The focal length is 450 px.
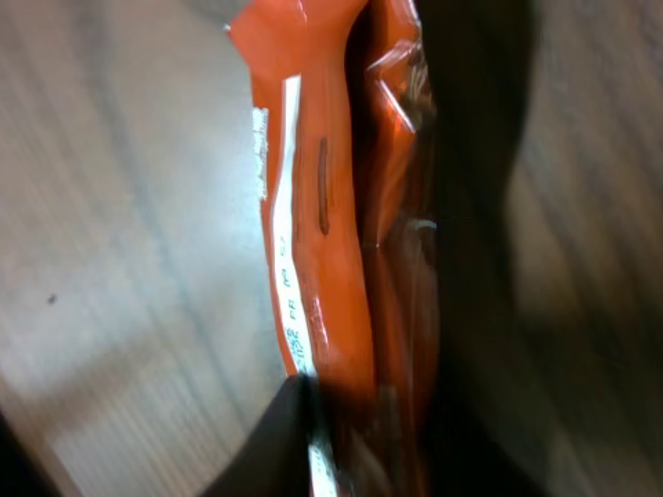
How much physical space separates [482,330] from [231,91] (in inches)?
3.02

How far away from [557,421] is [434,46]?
0.266 ft

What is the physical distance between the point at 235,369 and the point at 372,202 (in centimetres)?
7.9

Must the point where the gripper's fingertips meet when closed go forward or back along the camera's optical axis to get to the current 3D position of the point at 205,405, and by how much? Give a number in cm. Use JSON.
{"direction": "forward", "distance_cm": 4.5}

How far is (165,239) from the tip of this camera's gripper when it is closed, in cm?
7.0

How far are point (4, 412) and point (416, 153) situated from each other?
212mm

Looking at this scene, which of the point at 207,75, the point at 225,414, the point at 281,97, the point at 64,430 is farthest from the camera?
the point at 64,430

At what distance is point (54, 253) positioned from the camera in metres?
0.148

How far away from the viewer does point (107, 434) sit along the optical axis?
0.549 ft

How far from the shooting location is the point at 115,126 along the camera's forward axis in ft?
0.396

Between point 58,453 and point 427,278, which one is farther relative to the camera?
point 58,453

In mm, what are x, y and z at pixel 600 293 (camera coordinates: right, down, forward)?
(51, 9, 82)

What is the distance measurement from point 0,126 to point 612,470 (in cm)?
18.6

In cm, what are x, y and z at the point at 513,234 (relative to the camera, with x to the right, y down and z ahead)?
(3.6, -0.3, 8.5)

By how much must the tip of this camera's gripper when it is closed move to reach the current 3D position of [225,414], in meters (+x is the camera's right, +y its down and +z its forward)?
(-0.037, 0.016, 0.042)

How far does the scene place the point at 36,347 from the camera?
169 millimetres

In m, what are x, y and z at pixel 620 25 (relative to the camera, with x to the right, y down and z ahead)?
(0.047, -0.036, 0.068)

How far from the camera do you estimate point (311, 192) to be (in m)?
0.070

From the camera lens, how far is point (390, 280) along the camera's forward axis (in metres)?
0.072

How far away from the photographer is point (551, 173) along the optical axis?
0.260 ft

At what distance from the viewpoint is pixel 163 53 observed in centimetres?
10.7

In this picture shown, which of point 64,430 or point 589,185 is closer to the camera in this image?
point 589,185

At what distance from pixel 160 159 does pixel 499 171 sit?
83 mm

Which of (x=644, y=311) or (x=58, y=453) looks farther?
(x=58, y=453)

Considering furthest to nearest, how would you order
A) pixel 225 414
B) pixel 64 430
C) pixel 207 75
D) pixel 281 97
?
pixel 64 430, pixel 225 414, pixel 207 75, pixel 281 97

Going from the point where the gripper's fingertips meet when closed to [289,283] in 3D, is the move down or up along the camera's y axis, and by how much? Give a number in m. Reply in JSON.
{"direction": "up", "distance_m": 0.029}

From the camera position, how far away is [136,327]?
14.2 cm
